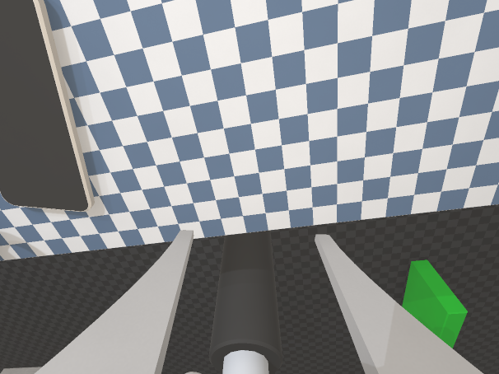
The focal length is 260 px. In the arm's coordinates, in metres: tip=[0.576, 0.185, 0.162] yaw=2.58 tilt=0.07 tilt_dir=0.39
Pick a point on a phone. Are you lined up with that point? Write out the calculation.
Phone: at (24, 105)
Where the gripper would land: (253, 159)
Error right in the image ≈ -0.159 m
Error up in the image ≈ 0.036 m
Image right, in the arm's axes = (cos(yaw), sin(yaw)) = (cos(2.58), sin(2.58)) = (-0.846, 0.533)
Image up, in the arm's axes = (-sin(yaw), cos(yaw)) = (-0.533, -0.846)
Move = error right * image right + error up * image up = -0.159 * (-0.846, 0.533) + 0.036 * (-0.533, -0.846) = (0.115, -0.115) m
Goal = tip + move = (0.576, 0.185) + (0.115, -0.115) = (0.691, 0.070) m
Distance to move = sqrt(0.115^2 + (-0.115)^2) = 0.163 m
Lined up (within 0.02 m)? 0.163 >= 0.02, so no
